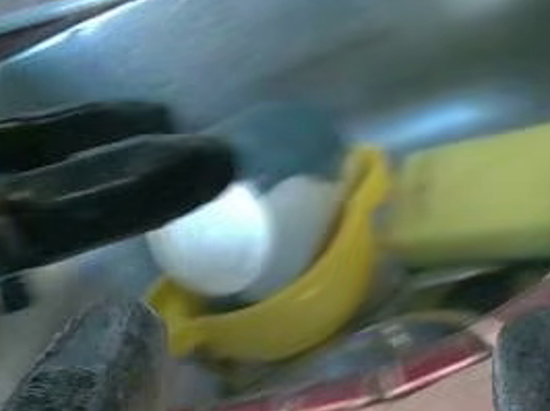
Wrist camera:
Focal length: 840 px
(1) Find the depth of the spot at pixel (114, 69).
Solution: about 50.2 centimeters
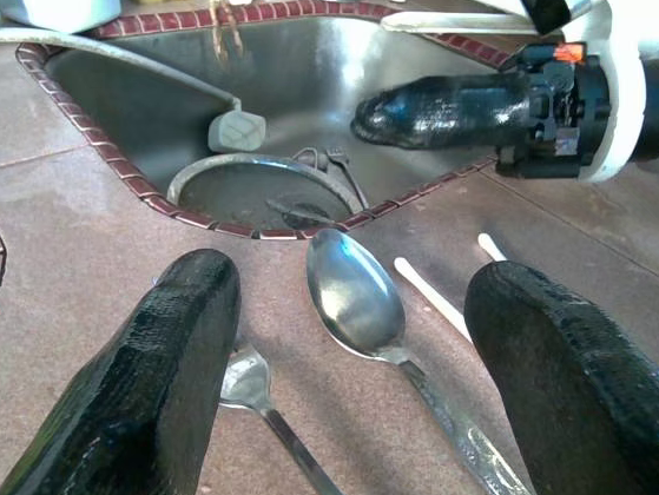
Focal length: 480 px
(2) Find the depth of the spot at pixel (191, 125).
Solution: about 51.5 centimeters
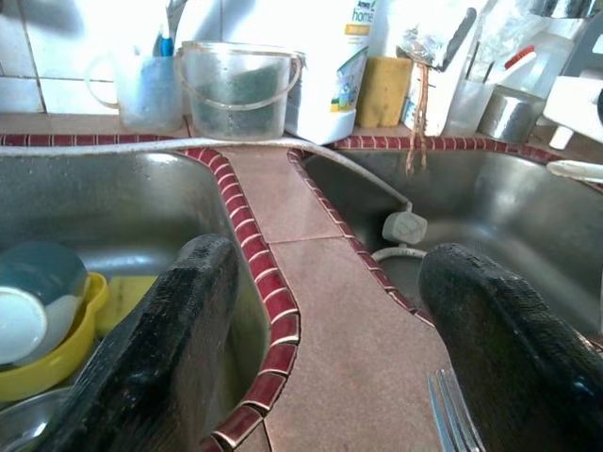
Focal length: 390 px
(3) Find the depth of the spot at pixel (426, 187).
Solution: about 56.3 centimeters
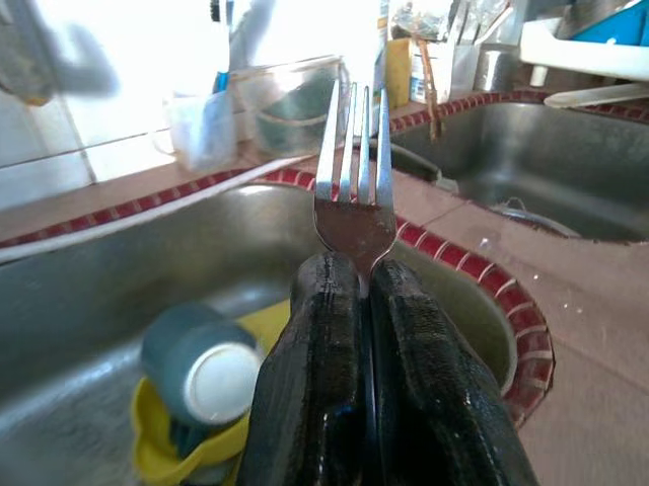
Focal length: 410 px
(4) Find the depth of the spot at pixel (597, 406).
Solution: about 19.3 centimeters
